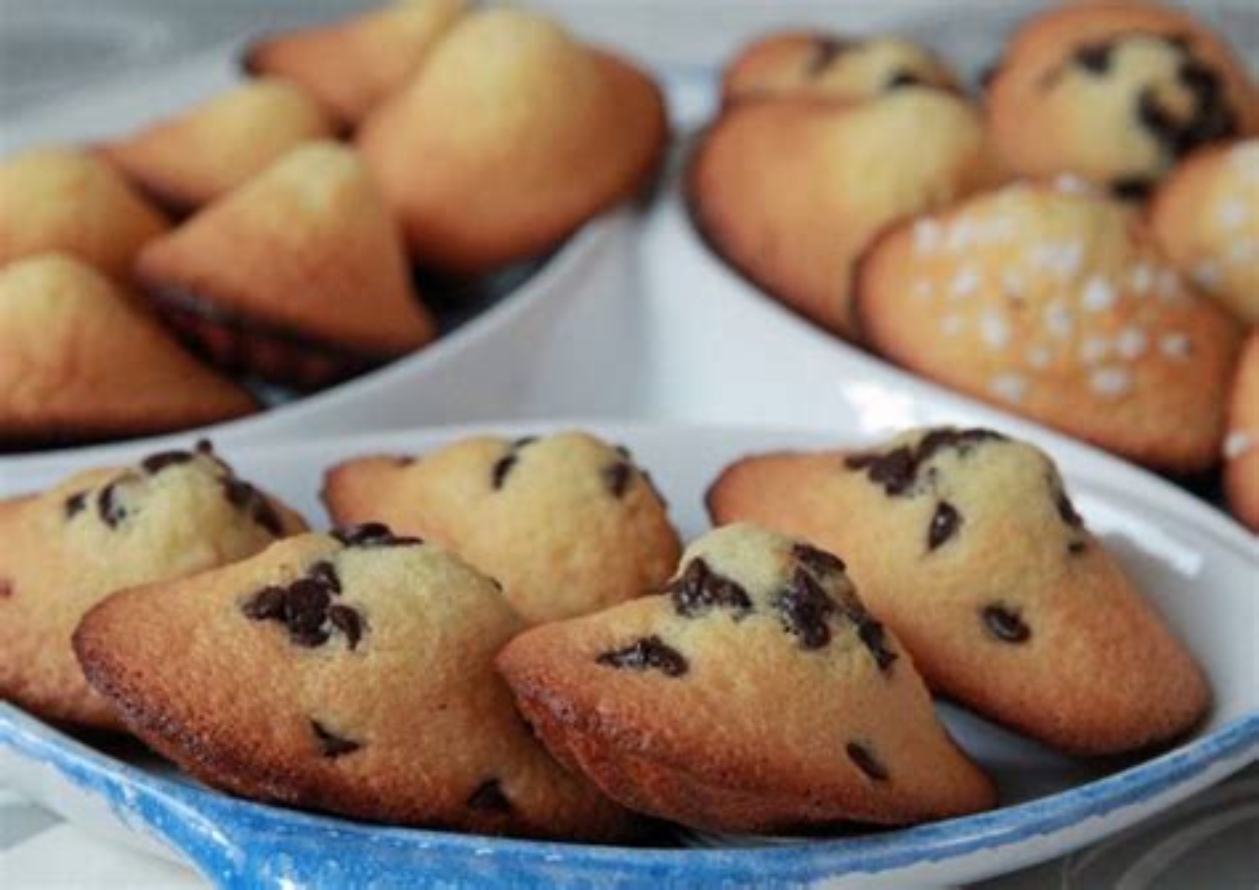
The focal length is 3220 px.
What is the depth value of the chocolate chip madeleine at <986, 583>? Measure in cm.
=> 43.0 cm or so.
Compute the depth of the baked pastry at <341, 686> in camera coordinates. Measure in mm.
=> Close to 391 mm.
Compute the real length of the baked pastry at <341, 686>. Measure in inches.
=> 2.8 in or so.
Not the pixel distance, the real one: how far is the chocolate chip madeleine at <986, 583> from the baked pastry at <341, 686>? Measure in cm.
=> About 9.2 cm apart.
